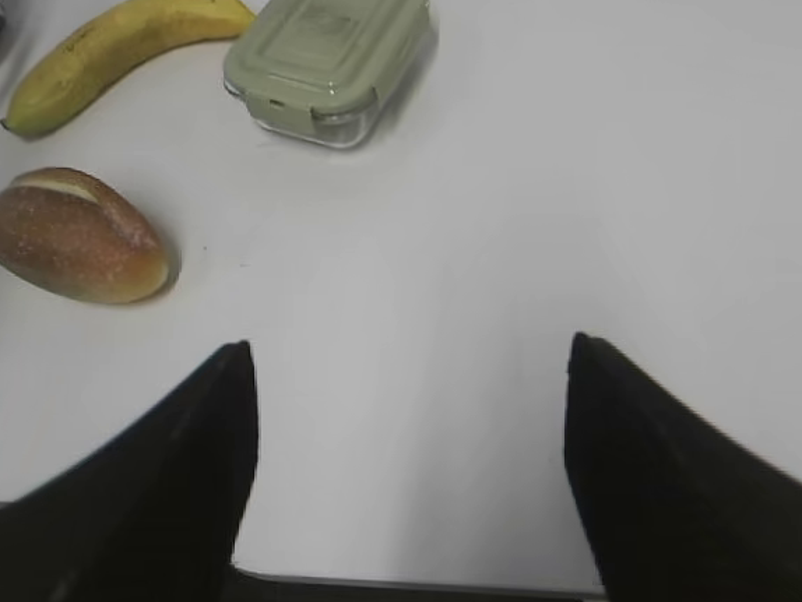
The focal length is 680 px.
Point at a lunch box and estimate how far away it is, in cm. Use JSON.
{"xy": [330, 41], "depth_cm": 43.6}
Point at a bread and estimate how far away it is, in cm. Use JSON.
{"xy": [69, 236], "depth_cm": 36.5}
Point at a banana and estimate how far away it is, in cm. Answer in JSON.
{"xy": [122, 41], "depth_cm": 50.1}
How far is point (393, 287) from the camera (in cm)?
39.8
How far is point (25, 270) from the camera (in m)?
0.37
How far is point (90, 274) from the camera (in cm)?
36.8
